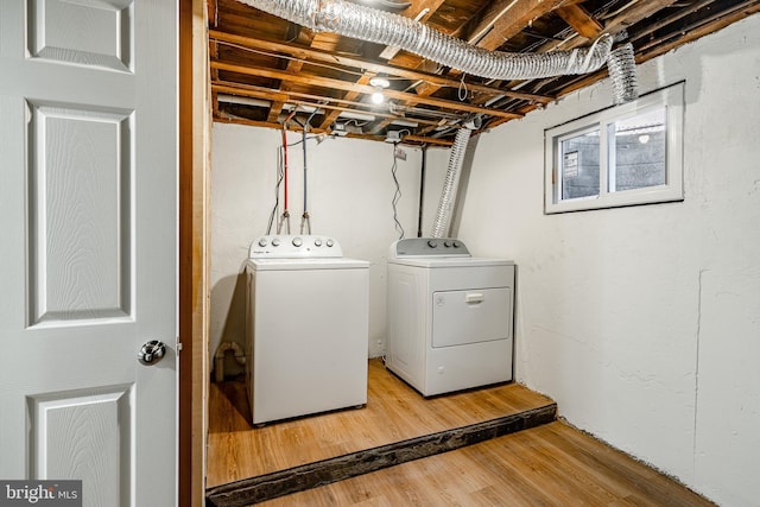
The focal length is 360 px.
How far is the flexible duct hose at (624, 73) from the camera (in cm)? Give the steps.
Opposite edges: (618, 45), (626, 102)
Real size ~ 27.3 cm
Size in pixels = sqrt((626 - 618)**2 + (102 - 45)**2) = 58 px
Depth = focal length * real size / size in pixels = 360 * 27.3 / 58 = 169.4 cm
